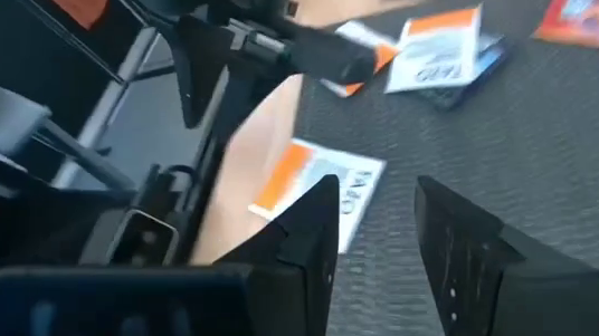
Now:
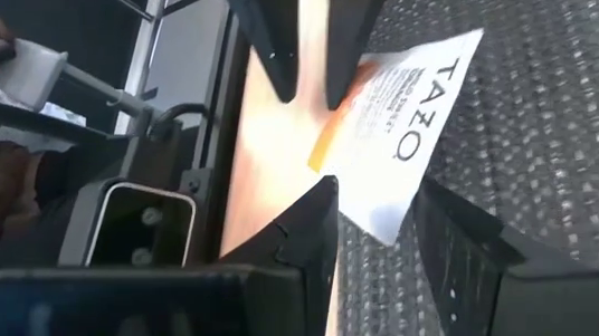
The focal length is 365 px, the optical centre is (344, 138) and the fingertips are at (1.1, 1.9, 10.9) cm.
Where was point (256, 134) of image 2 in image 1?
[227, 192]
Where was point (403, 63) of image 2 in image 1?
[333, 158]
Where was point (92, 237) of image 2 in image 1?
[110, 246]
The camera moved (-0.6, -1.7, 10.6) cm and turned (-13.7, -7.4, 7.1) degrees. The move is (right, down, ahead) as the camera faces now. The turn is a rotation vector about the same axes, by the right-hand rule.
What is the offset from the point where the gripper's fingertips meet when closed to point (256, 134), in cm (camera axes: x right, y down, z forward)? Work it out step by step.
Same point in image 1: (227, 192)
Lens distortion: small
Corrected for the turn = (227, 192) rotated by (13.7, 7.4, -7.1) degrees = (280, 115)
Shift in x = 280 - 256 = 24 px
Pixels from centre = 280 - 344 = -64 px
Depth = (focal length × move right - pixels from centre × move ahead) / shift = (365 × (-0.6) - (-64) × 10.6) / 24 = (-219 - (-678.4)) / 24 = 459.4 / 24 = 19.1 cm
Right of the camera = (x - centre x) × depth / focal length = (256 - 344) × 19.1 / 365 = -4.6 cm
Down from the camera = (y - centre y) × depth / focal length = (134 - 138) × 19.1 / 365 = -0.2 cm
From the fingertips = (right, down, depth) - fingertips = (-4.6, -0.2, 19.1) - (1.1, 1.9, 10.9) = (-5.7, -2.1, 8.2) cm
Between the fingers? no
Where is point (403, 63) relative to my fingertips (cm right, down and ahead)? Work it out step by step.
Same point in image 1: (333, 158)
Lens distortion: small, but the shift is too small to rely on once the turn is undone
Depth ≈ 15.0 cm
Right of the camera = (x - centre x) × depth / focal length = (403 - 344) × 15.0 / 365 = 2.4 cm
Down from the camera = (y - centre y) × depth / focal length = (63 - 138) × 15.0 / 365 = -3.1 cm
From the fingertips = (right, down, depth) - fingertips = (2.4, -3.1, 15.0) - (1.1, 1.9, 10.9) = (1.3, -5.0, 4.1) cm
Between the fingers? no
